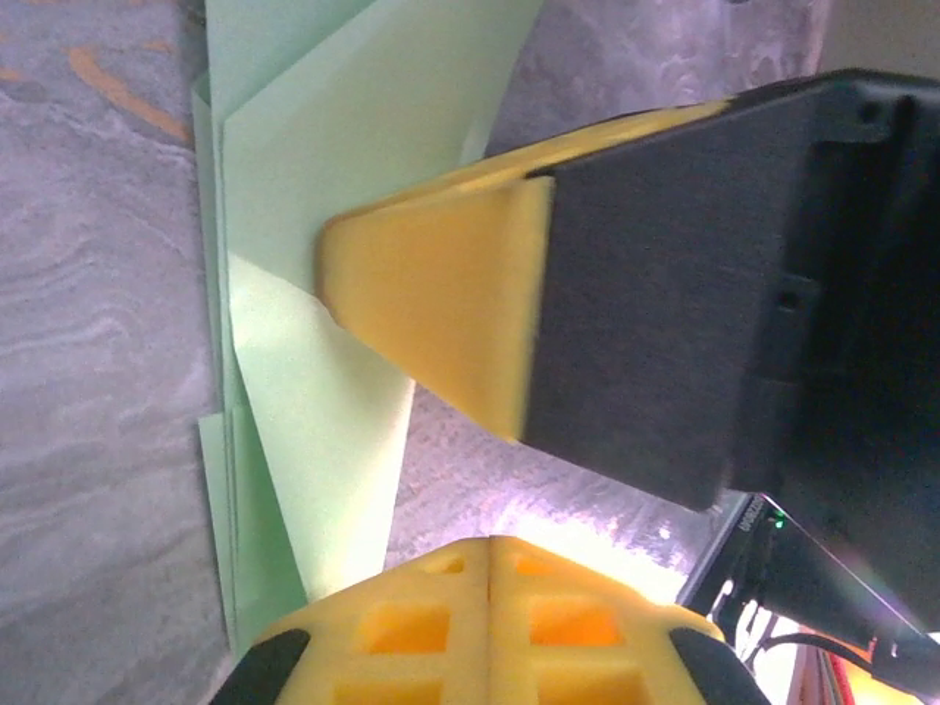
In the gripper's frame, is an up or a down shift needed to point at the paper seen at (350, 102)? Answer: up
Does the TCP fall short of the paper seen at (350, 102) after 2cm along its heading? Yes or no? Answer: Yes
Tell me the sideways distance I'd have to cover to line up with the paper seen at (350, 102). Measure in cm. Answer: left 2.3
